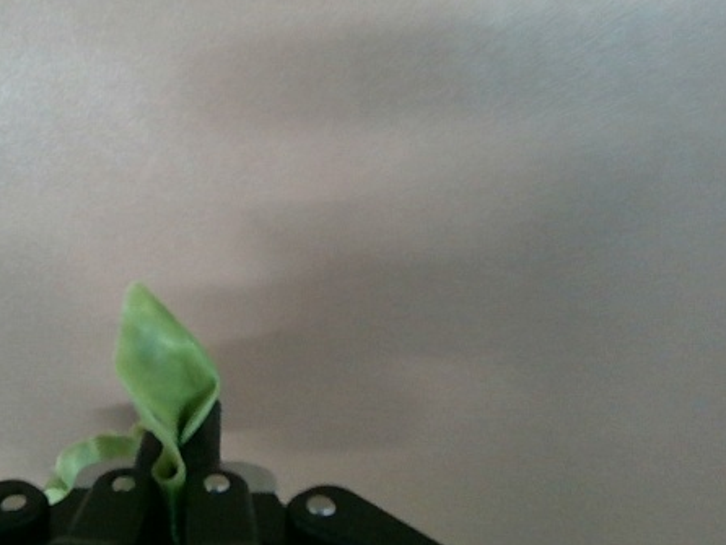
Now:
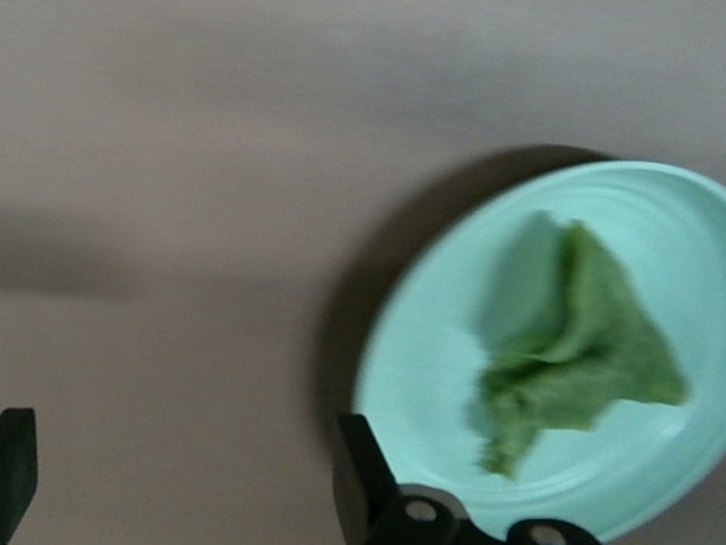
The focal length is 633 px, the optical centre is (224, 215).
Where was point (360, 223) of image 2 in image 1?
out of view
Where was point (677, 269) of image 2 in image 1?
out of view
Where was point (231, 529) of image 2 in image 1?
out of view
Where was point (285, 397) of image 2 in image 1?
out of view
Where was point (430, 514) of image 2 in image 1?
on the gripper
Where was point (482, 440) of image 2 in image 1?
out of view
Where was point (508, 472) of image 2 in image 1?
out of view
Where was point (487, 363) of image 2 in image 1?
out of view
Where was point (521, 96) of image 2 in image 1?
out of view
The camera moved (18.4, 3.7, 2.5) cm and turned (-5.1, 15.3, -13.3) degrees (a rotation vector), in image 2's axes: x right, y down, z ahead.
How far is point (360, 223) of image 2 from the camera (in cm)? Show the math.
Same point in image 1: out of view, so can't triangulate
Depth ≈ 25.5 cm
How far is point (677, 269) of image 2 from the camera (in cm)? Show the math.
Same point in image 1: out of view, so can't triangulate
Depth ≈ 27.0 cm
